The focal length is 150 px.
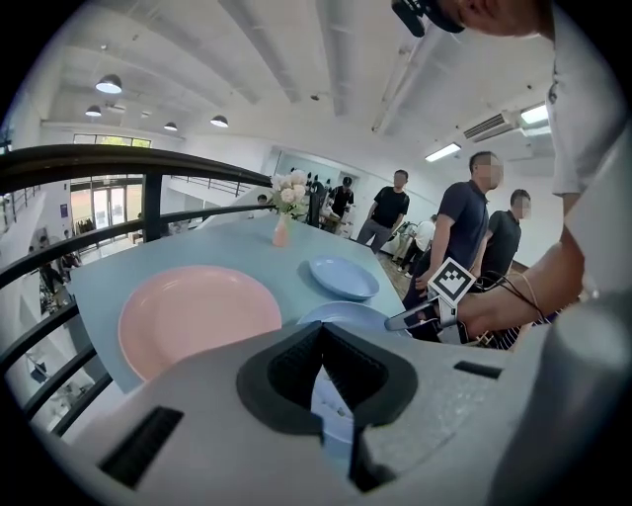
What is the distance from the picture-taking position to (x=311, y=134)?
389.0 centimetres

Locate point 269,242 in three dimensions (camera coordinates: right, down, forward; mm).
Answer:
(-203, -28, 592)

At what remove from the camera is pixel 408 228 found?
4204 mm

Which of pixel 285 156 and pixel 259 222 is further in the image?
pixel 285 156

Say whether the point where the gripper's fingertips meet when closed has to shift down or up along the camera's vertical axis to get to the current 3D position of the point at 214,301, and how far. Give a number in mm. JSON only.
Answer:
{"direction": "down", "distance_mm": 44}

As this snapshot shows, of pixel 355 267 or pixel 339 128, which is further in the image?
pixel 339 128

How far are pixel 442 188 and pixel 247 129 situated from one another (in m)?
6.74

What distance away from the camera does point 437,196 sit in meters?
3.92

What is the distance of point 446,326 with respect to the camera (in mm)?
198

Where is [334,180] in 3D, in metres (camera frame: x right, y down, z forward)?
(0.552, -2.477, 5.031)

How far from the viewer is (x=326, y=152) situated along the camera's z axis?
405.3 centimetres

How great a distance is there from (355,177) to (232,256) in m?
4.89

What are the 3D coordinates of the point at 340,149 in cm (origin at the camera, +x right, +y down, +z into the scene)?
(64.1, -299.9, 396.4)

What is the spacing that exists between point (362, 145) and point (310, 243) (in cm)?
452.6

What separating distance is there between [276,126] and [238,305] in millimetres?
5542

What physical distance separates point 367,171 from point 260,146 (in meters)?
3.58

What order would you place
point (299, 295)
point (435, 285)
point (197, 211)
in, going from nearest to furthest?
point (435, 285) → point (299, 295) → point (197, 211)

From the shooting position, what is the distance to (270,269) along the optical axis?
0.42m

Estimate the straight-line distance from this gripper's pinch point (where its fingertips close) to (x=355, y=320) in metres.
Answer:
0.23

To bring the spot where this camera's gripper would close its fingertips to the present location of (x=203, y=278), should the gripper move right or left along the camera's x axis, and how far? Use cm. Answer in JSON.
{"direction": "left", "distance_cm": 24.0}

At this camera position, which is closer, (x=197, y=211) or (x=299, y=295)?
(x=299, y=295)

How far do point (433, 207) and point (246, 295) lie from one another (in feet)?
18.43

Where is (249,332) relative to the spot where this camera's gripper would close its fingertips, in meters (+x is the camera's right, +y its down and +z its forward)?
(-0.122, 0.083, 0.104)

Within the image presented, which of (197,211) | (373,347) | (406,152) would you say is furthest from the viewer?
(406,152)

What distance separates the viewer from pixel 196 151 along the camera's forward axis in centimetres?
424.1

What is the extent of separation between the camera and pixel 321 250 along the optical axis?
713 millimetres

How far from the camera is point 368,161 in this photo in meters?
3.96
